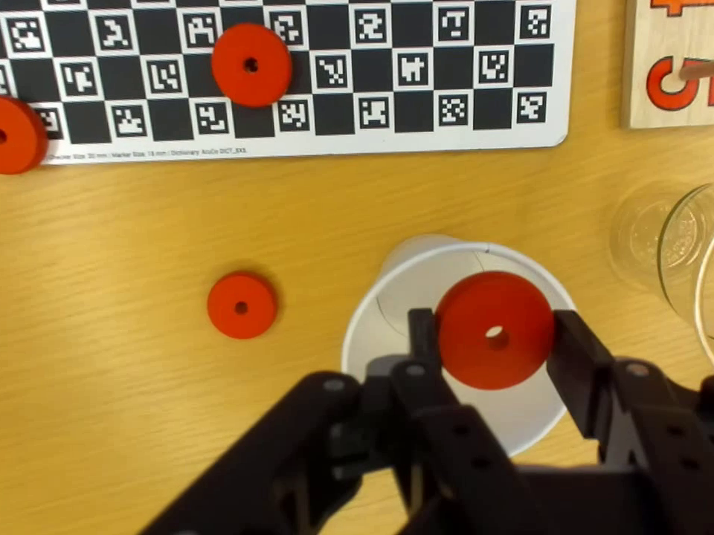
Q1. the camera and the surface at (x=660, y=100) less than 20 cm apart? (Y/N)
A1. N

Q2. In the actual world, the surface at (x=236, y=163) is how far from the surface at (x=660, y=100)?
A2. 21.8 cm

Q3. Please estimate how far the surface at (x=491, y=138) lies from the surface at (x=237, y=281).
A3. 15.2 cm

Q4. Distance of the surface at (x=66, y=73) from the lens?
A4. 27.0 cm

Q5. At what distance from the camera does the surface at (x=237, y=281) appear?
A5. 29.2 cm

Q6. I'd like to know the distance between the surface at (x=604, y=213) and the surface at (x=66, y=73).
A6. 28.1 cm

